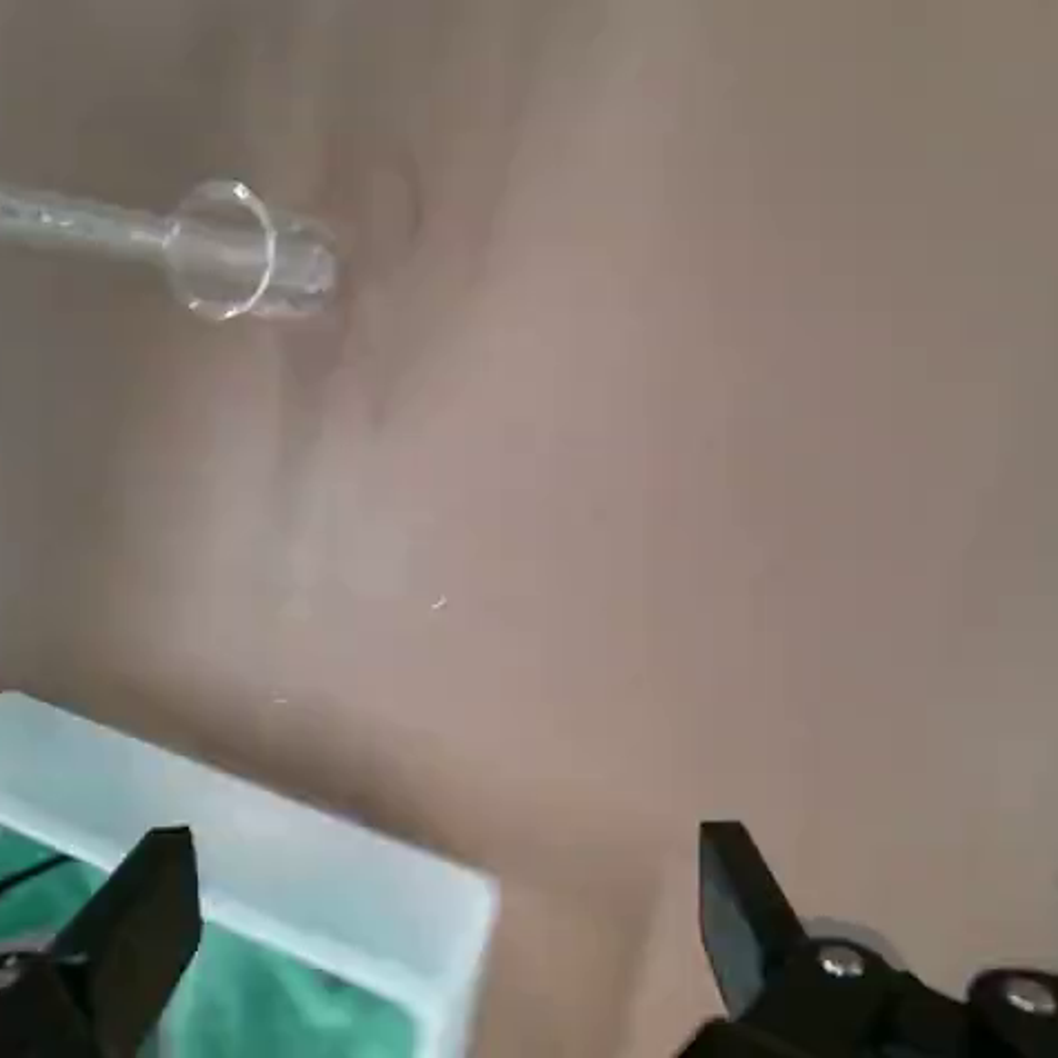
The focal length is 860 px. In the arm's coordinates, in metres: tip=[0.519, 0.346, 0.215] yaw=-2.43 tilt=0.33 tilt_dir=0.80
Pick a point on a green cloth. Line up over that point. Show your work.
Green cloth: at (245, 1001)
Where the gripper would land: (652, 587)
Offset right in the picture ≈ -0.172 m
Offset up in the picture ≈ -0.190 m
Picture right, in the arm's axes = (cos(yaw), sin(yaw)) = (cos(-2.43), sin(-2.43)) = (-0.757, -0.653)
Picture up, in the arm's axes = (-sin(yaw), cos(yaw)) = (0.653, -0.757)
Move = offset right × picture right + offset up × picture up = -0.172 × (-0.757, -0.653) + (-0.190) × (0.653, -0.757) = (0.006, 0.256) m
Target = tip + move = (0.519, 0.346) + (0.006, 0.256) = (0.525, 0.602) m
Distance to move = √(0.006² + 0.256²) = 0.256 m
Lined up before the move (within 0.02 m)? 0.256 ≥ 0.02, so no
